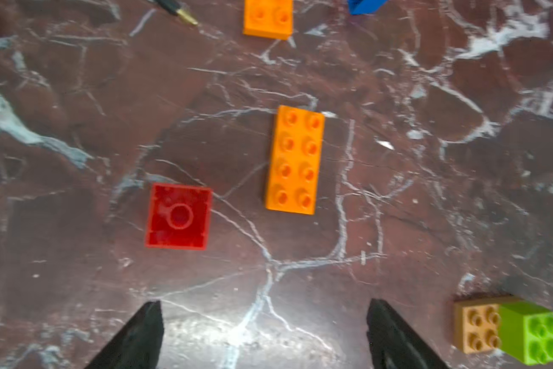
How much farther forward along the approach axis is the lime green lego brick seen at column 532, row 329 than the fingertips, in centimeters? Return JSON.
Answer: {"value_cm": 6.4}
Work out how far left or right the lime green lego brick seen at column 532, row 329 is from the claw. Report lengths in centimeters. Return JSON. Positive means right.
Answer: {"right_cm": 19.1}
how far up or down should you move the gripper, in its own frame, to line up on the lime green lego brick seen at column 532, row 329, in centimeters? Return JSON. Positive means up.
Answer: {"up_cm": -10.8}
